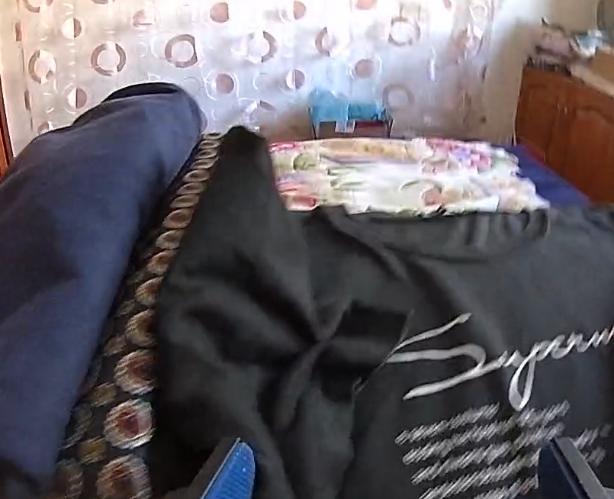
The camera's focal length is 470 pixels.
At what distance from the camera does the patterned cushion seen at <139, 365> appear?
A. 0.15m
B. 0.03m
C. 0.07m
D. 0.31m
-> A. 0.15m
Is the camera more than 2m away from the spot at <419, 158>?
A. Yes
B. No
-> B. No
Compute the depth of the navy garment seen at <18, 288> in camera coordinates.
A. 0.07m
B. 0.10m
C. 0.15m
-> C. 0.15m
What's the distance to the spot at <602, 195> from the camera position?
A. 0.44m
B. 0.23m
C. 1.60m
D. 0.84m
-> C. 1.60m
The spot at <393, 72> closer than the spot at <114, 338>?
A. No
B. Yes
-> A. No
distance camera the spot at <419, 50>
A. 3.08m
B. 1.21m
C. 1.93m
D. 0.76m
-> C. 1.93m
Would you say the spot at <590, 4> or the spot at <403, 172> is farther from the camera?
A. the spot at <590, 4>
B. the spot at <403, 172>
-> A. the spot at <590, 4>
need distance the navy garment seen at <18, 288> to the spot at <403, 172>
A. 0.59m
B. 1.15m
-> B. 1.15m
